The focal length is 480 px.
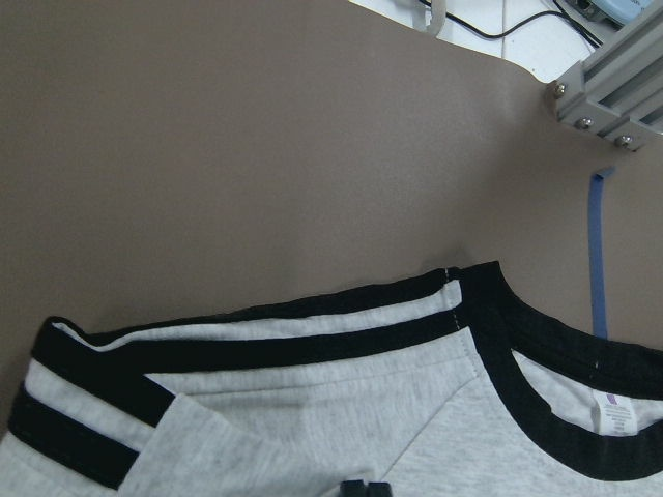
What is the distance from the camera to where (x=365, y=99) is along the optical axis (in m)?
0.265

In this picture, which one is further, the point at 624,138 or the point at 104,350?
the point at 624,138

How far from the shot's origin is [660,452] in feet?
0.812

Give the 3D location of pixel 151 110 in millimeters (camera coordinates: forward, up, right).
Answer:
(222, 65, -83)

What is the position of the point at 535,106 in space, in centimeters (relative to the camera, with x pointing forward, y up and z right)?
(30.7, 9.3, 13.0)

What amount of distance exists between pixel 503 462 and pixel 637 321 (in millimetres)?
128

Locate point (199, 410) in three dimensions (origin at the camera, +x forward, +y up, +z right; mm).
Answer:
(170, -56, -47)

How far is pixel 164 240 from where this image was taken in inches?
8.04

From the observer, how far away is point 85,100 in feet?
0.698

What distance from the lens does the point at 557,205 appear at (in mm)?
286

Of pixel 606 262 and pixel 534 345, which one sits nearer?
pixel 534 345

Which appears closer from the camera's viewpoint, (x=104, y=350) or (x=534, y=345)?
(x=104, y=350)

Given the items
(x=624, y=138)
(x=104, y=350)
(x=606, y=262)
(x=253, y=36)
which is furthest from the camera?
(x=624, y=138)

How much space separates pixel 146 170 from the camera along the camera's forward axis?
0.694 feet

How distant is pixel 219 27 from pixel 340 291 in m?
0.150

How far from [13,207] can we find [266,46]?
5.71 inches

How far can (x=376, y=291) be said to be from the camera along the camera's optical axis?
22.7 cm

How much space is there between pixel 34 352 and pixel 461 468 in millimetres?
175

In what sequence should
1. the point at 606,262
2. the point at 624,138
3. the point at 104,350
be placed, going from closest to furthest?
the point at 104,350, the point at 606,262, the point at 624,138

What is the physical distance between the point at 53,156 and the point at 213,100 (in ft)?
0.248

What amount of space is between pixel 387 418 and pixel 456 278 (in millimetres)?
76

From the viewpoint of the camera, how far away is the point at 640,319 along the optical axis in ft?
0.916

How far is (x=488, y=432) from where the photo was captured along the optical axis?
220 mm
